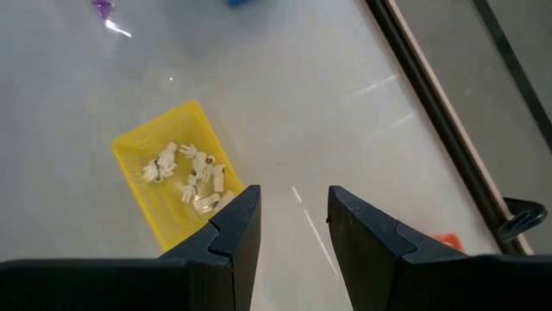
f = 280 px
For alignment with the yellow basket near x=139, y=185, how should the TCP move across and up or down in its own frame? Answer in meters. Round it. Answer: 0.17m to the left and 0.10m down
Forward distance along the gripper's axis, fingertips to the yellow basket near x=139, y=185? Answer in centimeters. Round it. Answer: 20cm
